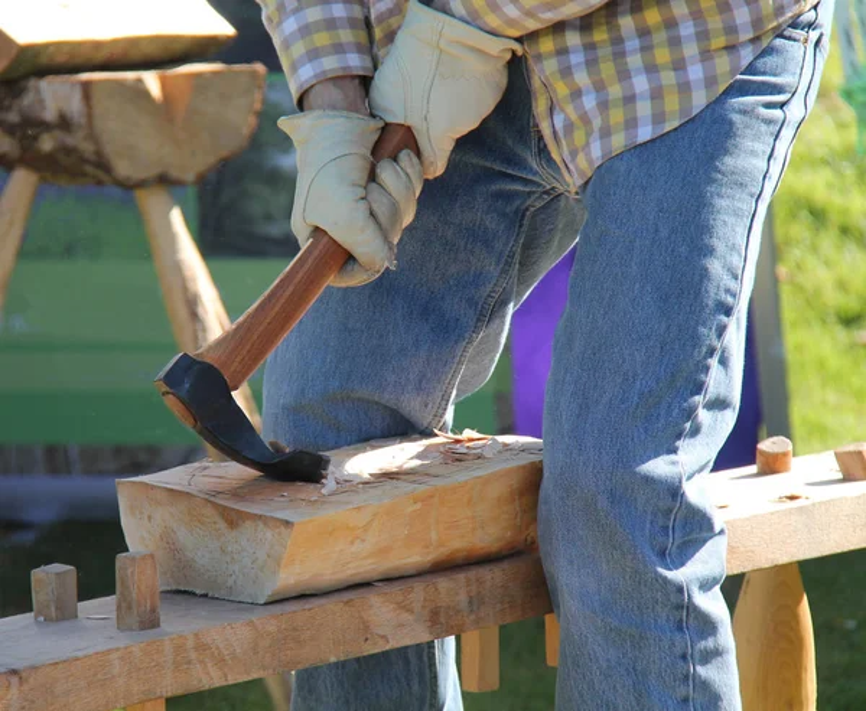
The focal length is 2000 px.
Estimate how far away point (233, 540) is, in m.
1.810
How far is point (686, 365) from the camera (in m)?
1.745
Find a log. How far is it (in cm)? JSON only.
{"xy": [334, 527], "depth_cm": 178.6}
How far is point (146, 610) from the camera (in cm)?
171.4
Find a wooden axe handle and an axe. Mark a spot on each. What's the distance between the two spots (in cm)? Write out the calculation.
Wooden axe handle: at (289, 292), depth ~ 184.5 cm
Axe: at (250, 349), depth ~ 182.2 cm
Difference across the image ~ 6.3 cm
Depth difference = 184.5 - 182.2 = 2.3 cm
Total distance = sqrt(difference across the image**2 + depth difference**2) = sqrt(6.3**2 + 2.3**2) = 6.7 cm
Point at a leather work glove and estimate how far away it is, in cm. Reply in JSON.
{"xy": [351, 189], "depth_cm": 187.3}
